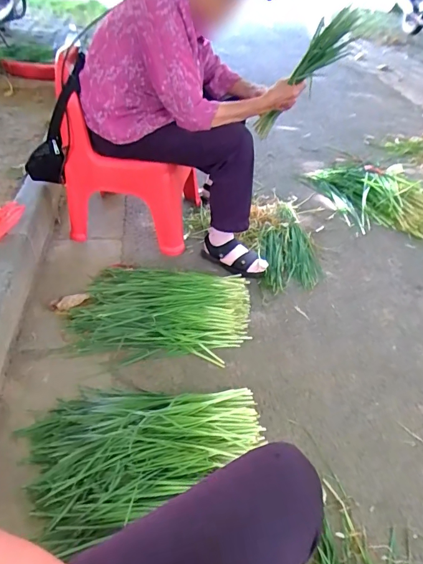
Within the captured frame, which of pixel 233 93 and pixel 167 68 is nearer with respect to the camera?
pixel 167 68

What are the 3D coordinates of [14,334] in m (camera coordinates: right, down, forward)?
(-0.538, 0.144, 1.087)

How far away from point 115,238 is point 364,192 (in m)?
1.032

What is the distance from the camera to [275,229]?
4.733 feet

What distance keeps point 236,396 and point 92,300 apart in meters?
0.526

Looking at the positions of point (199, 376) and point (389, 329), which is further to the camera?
point (389, 329)

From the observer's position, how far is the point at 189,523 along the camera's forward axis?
38.8 centimetres

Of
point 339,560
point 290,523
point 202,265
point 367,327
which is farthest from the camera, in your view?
point 202,265

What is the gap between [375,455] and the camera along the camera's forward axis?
866 mm

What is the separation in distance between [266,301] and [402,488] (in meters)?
0.571

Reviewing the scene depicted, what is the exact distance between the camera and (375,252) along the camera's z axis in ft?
4.822

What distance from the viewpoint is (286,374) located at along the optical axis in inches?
40.23

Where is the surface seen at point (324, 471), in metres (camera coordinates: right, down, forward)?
(0.236, 0.395, 0.833)

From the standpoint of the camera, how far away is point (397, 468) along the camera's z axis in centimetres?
85.0

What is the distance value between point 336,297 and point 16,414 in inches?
36.50

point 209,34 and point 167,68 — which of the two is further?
point 209,34

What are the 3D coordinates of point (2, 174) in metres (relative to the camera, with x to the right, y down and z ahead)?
(-0.859, -0.440, 1.644)

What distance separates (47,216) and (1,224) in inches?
11.97

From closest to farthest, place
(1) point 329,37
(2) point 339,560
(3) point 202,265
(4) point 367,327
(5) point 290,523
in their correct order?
(5) point 290,523 → (2) point 339,560 → (1) point 329,37 → (4) point 367,327 → (3) point 202,265

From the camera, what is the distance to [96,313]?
1.075 metres

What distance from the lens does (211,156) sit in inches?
42.85

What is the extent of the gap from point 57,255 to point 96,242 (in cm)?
14.1

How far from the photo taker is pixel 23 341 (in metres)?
1.060
